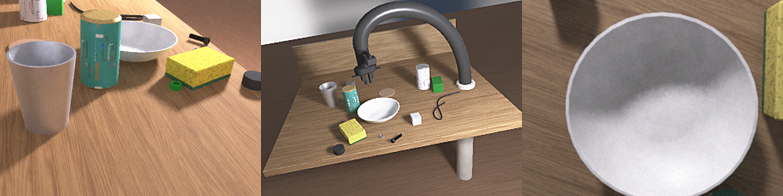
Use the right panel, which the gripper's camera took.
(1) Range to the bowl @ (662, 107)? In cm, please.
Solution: 26.8 cm
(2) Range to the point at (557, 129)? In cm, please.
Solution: 28.5 cm
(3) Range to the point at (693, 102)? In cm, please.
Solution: 26.5 cm
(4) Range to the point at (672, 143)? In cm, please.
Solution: 27.2 cm
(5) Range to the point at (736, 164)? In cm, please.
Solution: 23.0 cm
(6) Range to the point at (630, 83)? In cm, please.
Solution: 26.8 cm
